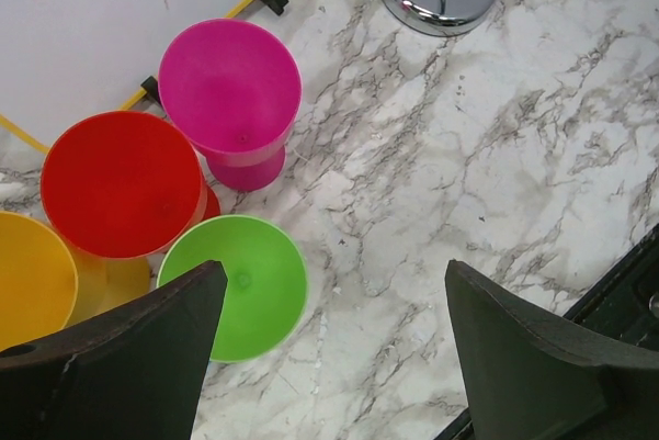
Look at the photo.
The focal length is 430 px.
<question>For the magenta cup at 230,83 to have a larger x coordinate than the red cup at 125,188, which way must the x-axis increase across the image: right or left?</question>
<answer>right</answer>
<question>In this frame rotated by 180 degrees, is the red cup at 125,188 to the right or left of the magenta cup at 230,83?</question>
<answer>right</answer>
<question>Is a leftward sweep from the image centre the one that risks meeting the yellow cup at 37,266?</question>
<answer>yes</answer>
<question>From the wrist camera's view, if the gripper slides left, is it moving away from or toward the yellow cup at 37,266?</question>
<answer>toward</answer>
